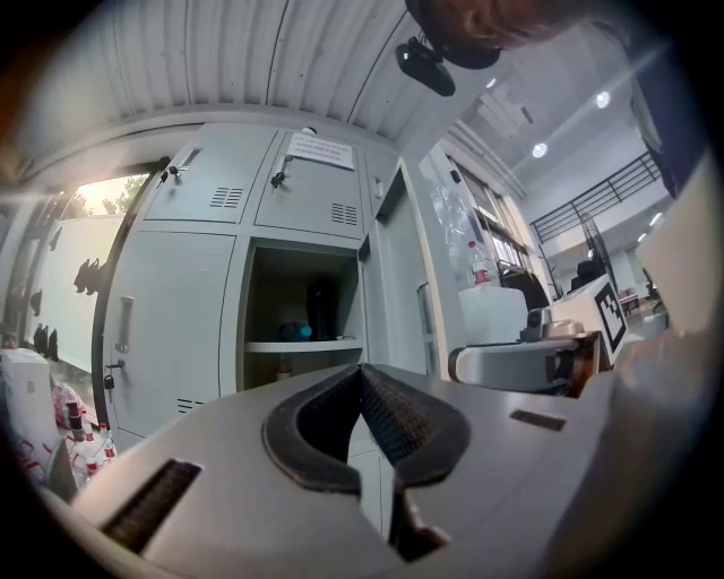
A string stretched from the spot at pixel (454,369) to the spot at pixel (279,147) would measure 65cm.
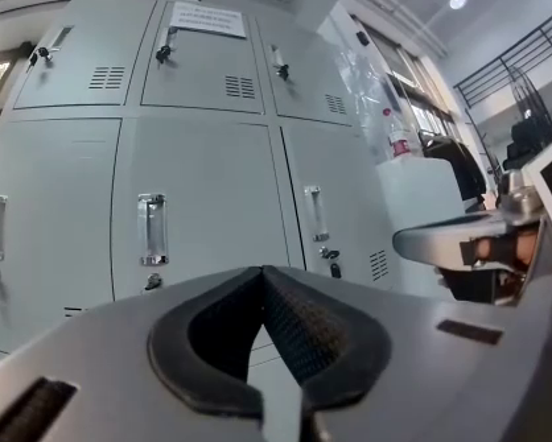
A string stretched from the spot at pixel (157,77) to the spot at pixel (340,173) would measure 46cm.
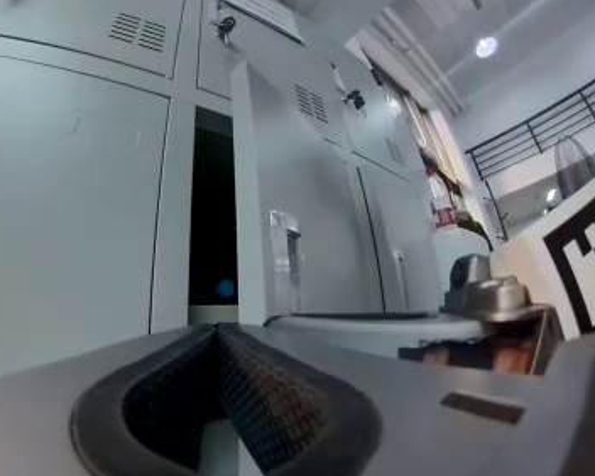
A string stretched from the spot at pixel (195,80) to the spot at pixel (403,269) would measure 43cm.
